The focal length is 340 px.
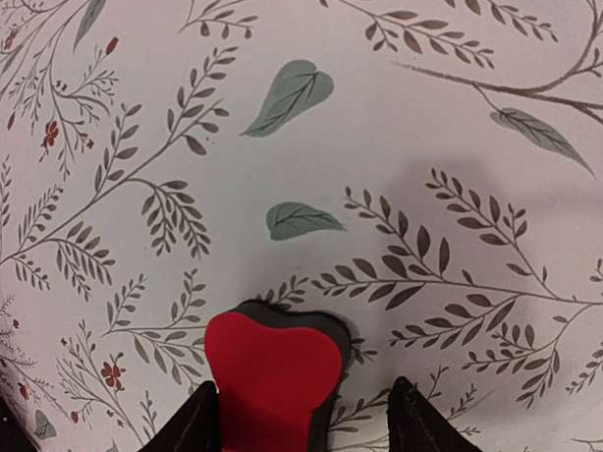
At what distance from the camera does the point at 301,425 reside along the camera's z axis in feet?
0.270

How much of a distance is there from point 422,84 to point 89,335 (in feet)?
0.523

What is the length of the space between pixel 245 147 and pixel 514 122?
0.085m

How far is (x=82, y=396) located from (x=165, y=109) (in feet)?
0.450

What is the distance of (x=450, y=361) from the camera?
0.091 metres

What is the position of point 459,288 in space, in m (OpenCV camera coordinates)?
(0.047, 0.018, 0.090)

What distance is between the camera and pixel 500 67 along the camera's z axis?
0.280 ft

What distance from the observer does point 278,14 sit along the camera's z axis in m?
0.100

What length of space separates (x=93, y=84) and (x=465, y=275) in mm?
160

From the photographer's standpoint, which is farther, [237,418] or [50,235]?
[50,235]

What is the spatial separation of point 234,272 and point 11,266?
0.138 m

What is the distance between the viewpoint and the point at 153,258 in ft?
0.364

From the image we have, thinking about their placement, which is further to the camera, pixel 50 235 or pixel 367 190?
pixel 50 235

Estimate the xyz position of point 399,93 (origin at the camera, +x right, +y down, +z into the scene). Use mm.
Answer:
(29, -40, 93)

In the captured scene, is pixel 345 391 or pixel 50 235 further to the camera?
pixel 50 235

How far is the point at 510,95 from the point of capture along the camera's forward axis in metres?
0.085

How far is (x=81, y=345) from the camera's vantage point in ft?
0.398

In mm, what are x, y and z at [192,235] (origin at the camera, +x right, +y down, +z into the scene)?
(-36, 3, 107)

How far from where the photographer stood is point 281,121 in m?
0.100

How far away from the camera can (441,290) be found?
0.092m

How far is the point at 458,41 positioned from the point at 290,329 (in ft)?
0.326
